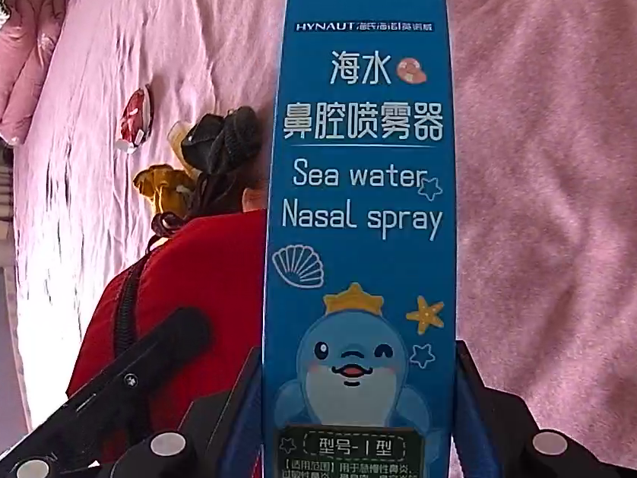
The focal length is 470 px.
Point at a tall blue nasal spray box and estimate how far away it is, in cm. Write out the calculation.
Pixel: (359, 276)
Opposite edges: (263, 302), (455, 304)
Apparent size = √((455 − 263)² + (304 − 302)²) = 192 px
Actual size ≈ 4.5 cm
Distance = focal length × actual size ÷ apparent size = 470 × 4.5 ÷ 192 = 11.0 cm
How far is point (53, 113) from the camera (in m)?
1.166
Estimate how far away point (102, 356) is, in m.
0.165
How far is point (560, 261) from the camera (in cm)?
23.9
